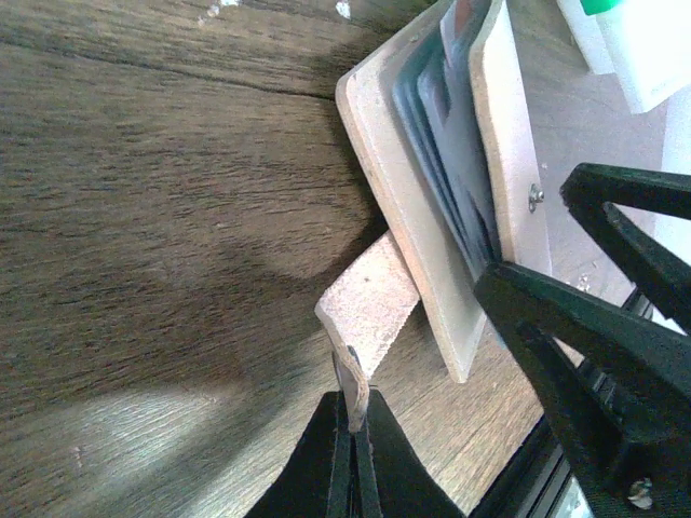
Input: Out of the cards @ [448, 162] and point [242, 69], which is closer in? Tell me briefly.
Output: Between the cards @ [448, 162] and point [242, 69], the one closer to the camera is point [242, 69].
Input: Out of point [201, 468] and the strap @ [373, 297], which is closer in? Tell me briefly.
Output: Between point [201, 468] and the strap @ [373, 297], the one closer to the camera is point [201, 468].
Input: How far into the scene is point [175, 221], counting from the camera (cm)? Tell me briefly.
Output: Point [175, 221] sits 7.7 cm from the camera.
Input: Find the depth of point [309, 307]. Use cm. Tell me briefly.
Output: Point [309, 307] appears at a camera distance of 10.5 cm.
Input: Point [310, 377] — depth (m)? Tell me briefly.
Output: Relative to the camera, point [310, 377] sits at a depth of 0.107 m.
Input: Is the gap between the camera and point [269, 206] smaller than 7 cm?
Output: nope
